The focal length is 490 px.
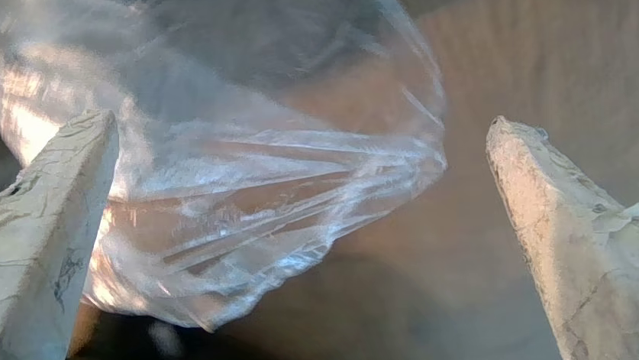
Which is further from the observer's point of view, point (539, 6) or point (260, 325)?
point (260, 325)

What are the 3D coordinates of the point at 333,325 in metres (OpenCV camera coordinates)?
(0.014, 0.169, 0.583)

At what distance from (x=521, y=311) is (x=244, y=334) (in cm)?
34.2

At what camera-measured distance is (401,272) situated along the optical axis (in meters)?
0.512

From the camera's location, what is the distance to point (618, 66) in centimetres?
36.4

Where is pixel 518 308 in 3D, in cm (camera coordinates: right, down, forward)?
(18.0, 11.7, 47.9)

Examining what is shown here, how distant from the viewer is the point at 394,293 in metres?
0.529

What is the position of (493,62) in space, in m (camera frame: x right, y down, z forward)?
(0.132, -0.091, 0.392)

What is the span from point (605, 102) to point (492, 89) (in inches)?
3.01

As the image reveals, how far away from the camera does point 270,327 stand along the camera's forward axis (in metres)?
0.624

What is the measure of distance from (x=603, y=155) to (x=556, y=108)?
0.049 meters

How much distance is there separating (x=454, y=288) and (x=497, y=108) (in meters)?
0.186

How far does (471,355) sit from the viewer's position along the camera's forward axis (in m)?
0.525

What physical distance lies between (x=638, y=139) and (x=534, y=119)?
69mm

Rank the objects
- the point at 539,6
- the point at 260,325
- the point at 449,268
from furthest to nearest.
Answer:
the point at 260,325 → the point at 449,268 → the point at 539,6

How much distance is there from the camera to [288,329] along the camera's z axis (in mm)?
614

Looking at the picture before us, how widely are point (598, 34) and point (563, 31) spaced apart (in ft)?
0.070

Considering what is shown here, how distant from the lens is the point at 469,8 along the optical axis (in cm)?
38.2

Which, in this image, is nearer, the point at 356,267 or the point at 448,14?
the point at 448,14

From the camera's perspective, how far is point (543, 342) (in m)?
0.485

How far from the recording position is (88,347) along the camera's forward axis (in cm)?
56.8

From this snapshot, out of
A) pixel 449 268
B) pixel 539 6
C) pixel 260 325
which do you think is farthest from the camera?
pixel 260 325
